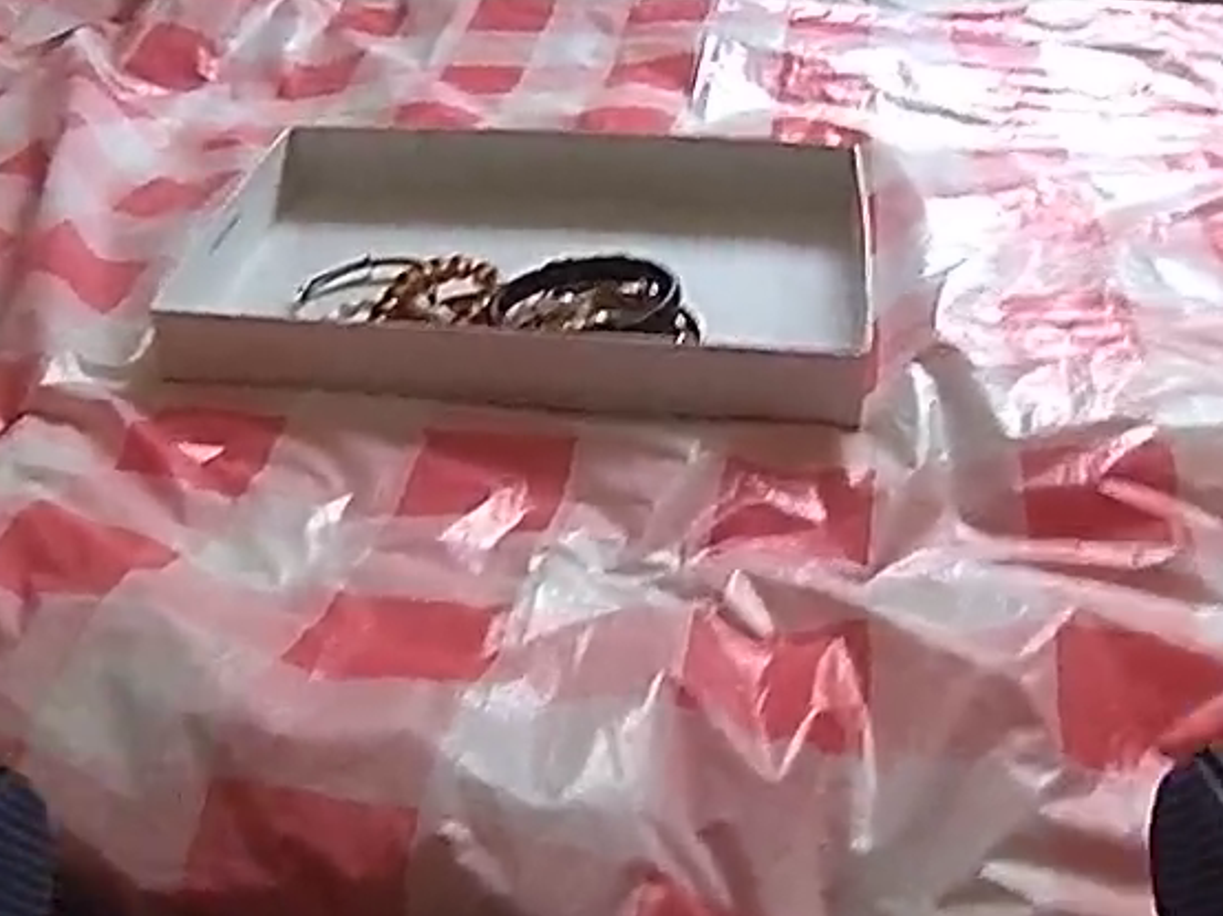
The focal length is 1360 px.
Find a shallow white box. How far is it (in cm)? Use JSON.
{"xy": [760, 226], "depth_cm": 64.7}
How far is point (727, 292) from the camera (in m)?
0.602
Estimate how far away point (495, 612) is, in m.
0.410
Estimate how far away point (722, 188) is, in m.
0.657
